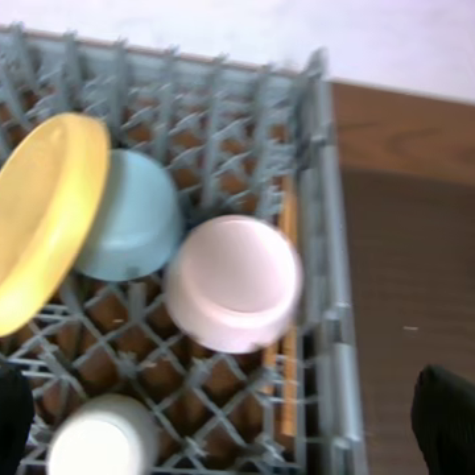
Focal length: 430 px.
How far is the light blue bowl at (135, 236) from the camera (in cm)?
37.1
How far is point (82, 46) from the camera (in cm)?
51.6
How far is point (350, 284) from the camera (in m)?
0.450
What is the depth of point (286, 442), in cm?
36.4
